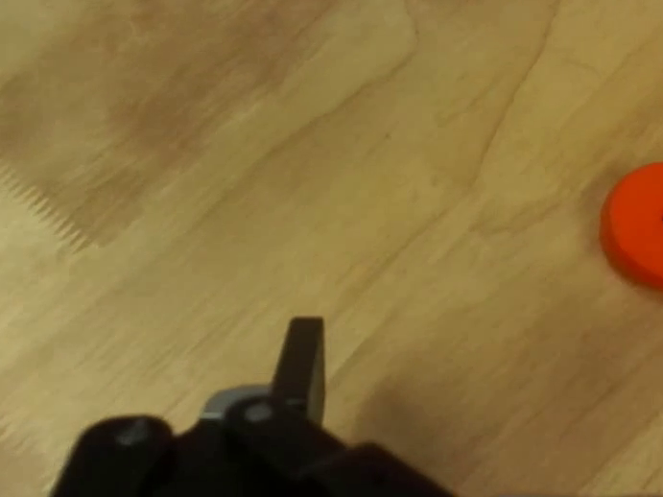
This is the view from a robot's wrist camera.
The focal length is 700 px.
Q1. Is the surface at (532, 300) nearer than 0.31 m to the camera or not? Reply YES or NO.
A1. YES.

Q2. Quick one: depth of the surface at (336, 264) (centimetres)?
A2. 20.1

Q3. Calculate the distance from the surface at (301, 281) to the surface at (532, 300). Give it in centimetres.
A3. 6.4

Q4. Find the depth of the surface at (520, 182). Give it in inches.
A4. 8.0

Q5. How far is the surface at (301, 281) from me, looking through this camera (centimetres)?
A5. 20.0

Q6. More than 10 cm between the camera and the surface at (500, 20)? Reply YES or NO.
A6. YES.

